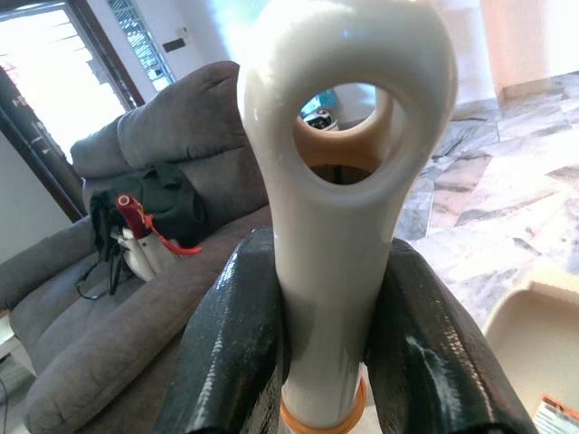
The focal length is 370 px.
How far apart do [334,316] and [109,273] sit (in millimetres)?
1131

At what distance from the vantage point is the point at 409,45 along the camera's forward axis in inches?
2.47

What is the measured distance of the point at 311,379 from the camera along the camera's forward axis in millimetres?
81

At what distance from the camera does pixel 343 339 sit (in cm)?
7.3

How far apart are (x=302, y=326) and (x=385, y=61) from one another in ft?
0.168

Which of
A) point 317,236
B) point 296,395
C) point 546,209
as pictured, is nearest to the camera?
point 317,236

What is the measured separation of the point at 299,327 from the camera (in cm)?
7.2

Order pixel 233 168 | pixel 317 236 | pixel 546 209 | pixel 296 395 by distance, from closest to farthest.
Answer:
pixel 317 236
pixel 296 395
pixel 233 168
pixel 546 209

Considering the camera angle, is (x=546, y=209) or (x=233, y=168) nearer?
(x=233, y=168)

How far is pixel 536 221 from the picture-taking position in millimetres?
1209

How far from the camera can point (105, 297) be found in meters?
1.068

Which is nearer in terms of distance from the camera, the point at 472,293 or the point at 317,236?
the point at 317,236

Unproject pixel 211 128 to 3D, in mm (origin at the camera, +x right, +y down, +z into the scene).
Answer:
(-195, -209, 897)

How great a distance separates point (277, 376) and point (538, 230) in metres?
1.365

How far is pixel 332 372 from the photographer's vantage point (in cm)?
8.0

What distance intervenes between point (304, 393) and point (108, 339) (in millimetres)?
788

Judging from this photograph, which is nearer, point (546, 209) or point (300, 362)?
point (300, 362)

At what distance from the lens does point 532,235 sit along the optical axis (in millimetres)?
1164

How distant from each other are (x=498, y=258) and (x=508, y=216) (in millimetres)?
226

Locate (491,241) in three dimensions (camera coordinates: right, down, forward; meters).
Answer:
(0.664, 0.091, 1.215)

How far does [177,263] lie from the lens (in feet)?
2.830

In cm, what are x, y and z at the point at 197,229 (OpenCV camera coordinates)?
(-23.0, 3.6, 90.5)

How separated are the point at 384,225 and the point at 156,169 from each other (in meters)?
1.046
